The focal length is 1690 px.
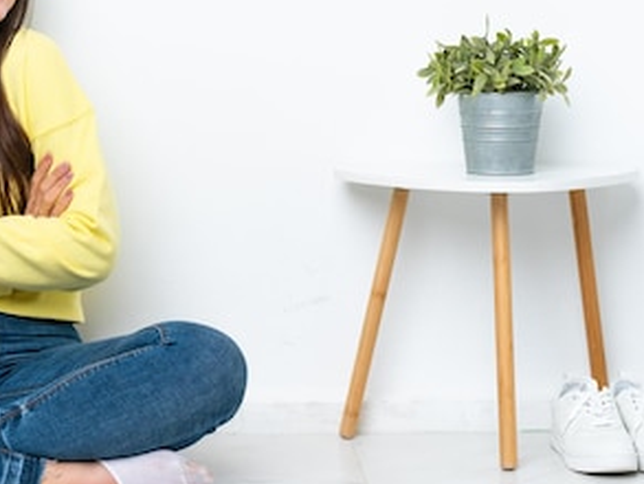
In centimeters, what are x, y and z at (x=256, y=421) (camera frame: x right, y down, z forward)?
(-8, 23, 214)

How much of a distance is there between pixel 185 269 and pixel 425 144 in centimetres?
34

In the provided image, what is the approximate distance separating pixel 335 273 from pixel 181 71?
0.32 metres

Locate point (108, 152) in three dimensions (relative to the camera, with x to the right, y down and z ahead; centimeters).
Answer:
(-26, -11, 208)

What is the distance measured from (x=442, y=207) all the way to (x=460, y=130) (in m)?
0.10

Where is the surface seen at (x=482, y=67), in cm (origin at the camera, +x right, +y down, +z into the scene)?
(18, -20, 195)

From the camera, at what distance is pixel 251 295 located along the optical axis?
2.12m

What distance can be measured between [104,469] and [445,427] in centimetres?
53

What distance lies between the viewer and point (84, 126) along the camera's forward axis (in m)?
1.92

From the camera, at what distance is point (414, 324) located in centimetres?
215

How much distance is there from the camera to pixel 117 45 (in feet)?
6.77

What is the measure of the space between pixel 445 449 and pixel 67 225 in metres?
0.55

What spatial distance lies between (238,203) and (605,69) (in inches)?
19.3

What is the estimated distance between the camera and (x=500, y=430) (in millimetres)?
1964

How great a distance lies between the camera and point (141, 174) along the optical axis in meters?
2.09

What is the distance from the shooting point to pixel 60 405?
177 cm

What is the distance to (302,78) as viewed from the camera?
210cm

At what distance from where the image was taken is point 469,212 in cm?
214
